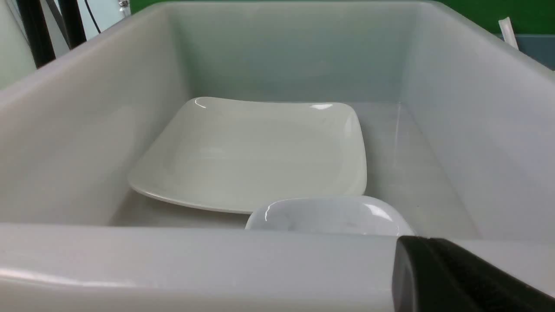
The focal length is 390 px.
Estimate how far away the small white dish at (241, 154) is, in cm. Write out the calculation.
Physical size ≈ 24.4 cm
Edge pixels: (146, 152), (365, 161)
Apparent size = √((365 - 146)² + (161 - 152)²) = 219 px
Distance from the camera = focal length × physical size / apparent size = 390 × 24.4 / 219 = 43.5 cm
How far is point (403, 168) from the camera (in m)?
0.452
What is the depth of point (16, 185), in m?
0.270
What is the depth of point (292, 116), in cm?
53.6
